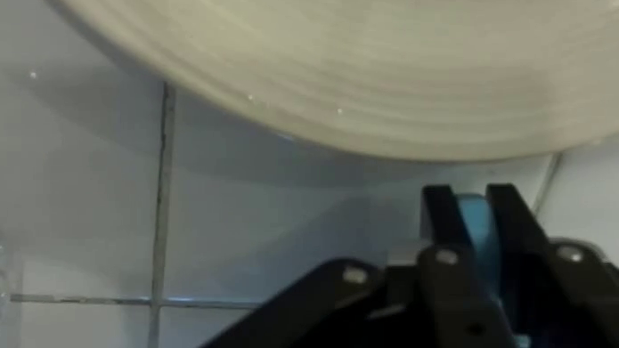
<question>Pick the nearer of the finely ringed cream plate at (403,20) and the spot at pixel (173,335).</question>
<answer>finely ringed cream plate at (403,20)</answer>
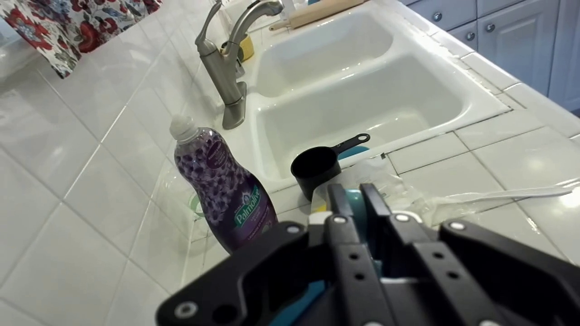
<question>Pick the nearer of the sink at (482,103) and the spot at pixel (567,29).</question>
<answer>sink at (482,103)</answer>
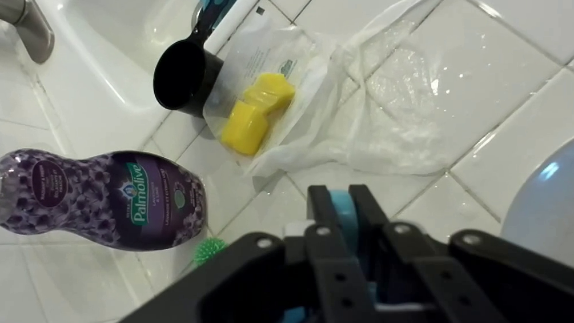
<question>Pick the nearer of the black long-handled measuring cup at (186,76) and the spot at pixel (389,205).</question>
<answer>spot at pixel (389,205)</answer>
